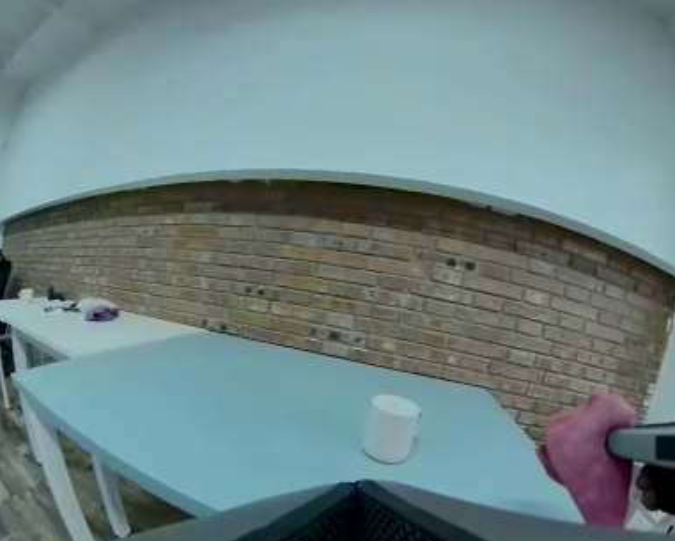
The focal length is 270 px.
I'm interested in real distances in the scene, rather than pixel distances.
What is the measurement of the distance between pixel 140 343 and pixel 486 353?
1149 mm

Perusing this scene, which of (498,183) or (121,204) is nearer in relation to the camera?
(498,183)

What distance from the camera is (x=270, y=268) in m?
1.02

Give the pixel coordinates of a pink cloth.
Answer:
[585,456]

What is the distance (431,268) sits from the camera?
893 millimetres

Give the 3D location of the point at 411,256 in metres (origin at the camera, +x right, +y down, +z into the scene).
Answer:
(0.252, -0.054, 0.912)

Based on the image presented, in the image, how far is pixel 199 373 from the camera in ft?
1.86

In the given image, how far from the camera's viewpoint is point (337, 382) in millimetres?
657

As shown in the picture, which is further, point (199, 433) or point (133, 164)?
point (133, 164)

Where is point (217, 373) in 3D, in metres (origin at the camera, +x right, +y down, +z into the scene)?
(-0.299, 0.239, 0.586)

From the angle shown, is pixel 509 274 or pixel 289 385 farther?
pixel 509 274

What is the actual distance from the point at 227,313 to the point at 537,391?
1237mm

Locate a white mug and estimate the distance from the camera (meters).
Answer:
(390,428), 0.332 meters

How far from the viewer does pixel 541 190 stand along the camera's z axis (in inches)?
28.62

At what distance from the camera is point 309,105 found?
0.91 metres

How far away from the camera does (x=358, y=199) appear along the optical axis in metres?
0.97

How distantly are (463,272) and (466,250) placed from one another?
0.241ft

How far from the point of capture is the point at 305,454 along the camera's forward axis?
1.057ft

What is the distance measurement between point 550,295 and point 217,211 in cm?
130.9
